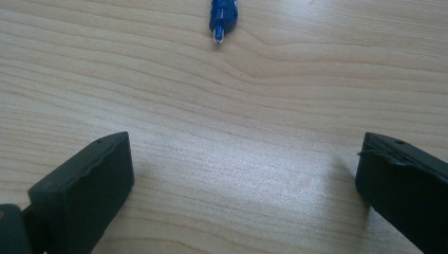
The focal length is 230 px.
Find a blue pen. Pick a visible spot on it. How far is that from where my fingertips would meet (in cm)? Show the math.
Where the fingertips would meet: pixel (241, 140), depth ≈ 11.2 cm
Blue pen: pixel (218, 22), depth ≈ 13.1 cm
Forward = object depth − fingertip depth = 13.1 − 11.2 = 1.9 cm
Right of the fingertips ≈ -1.2 cm
Down from the fingertips ≈ -6.6 cm
Total distance = √(forward² + right² + down²) = √(1.9² + (-1.2)² + (-6.6)²) = 7.0 cm
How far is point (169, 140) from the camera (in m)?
0.106
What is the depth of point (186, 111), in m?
0.113
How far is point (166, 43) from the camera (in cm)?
13.3
